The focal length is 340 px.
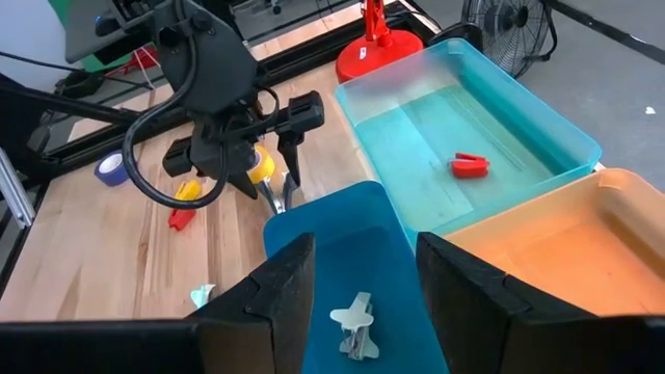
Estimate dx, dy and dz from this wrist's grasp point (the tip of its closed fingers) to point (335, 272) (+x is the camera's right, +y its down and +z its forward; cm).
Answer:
(-1.4, 7.2, 25.0)

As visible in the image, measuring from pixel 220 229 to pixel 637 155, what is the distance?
1560mm

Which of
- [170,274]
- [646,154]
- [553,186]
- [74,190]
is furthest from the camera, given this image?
[646,154]

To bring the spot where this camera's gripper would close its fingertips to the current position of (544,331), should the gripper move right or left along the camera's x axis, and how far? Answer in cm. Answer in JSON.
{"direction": "right", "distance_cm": 2.1}

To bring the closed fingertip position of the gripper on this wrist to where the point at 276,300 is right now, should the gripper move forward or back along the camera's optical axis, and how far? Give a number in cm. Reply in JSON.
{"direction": "back", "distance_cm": 4.5}

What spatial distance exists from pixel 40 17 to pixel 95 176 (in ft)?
11.01

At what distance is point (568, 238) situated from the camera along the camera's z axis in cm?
31.4

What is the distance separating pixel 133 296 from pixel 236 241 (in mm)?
142

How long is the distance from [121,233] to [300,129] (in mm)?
346

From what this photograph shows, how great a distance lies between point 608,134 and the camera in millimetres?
1372

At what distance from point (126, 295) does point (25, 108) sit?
375mm

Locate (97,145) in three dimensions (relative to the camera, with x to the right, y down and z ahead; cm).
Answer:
(-46.4, -7.9, 63.9)

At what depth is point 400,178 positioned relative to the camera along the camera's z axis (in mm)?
414

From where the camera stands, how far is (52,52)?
9.785 feet

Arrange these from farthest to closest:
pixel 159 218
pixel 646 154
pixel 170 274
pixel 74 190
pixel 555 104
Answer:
pixel 555 104 > pixel 646 154 > pixel 74 190 > pixel 159 218 > pixel 170 274

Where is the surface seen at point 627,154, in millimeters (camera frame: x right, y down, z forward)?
(1120, -128, 1294)

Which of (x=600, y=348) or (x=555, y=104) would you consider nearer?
(x=600, y=348)

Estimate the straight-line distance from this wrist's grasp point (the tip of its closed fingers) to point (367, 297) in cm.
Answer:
22.3

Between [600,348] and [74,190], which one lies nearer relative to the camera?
[600,348]

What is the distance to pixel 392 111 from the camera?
49.3cm

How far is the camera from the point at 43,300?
449 mm

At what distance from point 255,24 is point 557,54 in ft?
8.24

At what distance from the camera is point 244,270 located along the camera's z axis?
393mm

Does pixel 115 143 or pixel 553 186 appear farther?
pixel 115 143

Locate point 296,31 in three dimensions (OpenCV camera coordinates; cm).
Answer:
(-9.3, -34.3, 73.9)

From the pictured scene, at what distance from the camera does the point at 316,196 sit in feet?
1.42

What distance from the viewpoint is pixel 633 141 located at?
132.1 cm
